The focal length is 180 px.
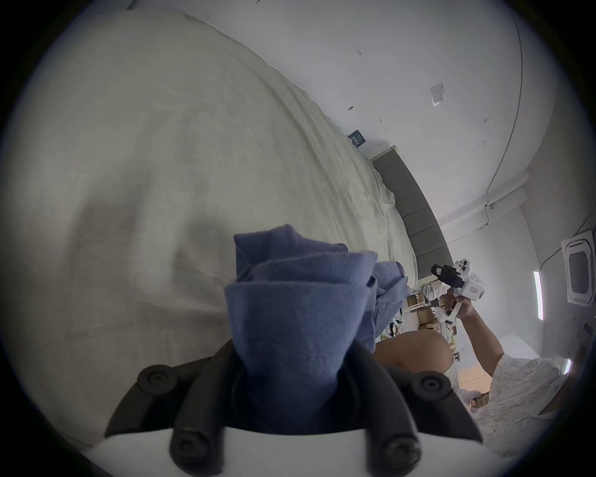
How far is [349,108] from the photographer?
101.8cm

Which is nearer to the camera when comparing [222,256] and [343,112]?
[222,256]

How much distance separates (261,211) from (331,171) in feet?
0.864

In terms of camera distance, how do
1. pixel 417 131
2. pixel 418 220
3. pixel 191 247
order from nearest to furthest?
pixel 191 247 → pixel 418 220 → pixel 417 131

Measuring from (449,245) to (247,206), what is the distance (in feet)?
21.093

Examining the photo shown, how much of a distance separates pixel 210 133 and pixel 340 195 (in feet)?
0.886

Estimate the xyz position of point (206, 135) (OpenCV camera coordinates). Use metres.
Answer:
(-0.086, -0.098, 0.133)

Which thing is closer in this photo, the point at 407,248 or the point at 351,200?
the point at 351,200

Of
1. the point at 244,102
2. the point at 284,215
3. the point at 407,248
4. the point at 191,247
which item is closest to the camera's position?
the point at 191,247

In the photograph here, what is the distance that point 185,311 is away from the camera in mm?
79

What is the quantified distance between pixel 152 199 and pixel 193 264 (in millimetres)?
49

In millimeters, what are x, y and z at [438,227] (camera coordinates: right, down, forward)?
(1013, -83, 1015)

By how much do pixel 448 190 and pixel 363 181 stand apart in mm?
3204

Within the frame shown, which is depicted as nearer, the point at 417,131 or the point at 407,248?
the point at 407,248

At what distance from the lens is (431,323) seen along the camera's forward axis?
352.7cm

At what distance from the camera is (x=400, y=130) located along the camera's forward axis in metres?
1.225

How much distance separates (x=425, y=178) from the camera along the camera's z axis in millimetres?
2003

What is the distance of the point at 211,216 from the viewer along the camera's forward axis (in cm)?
11.5

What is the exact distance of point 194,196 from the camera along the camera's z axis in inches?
4.26

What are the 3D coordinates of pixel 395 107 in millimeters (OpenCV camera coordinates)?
(768, -1045, 1003)

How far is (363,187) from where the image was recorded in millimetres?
594

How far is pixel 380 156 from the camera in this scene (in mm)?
1402

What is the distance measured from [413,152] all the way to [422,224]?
39.40 inches
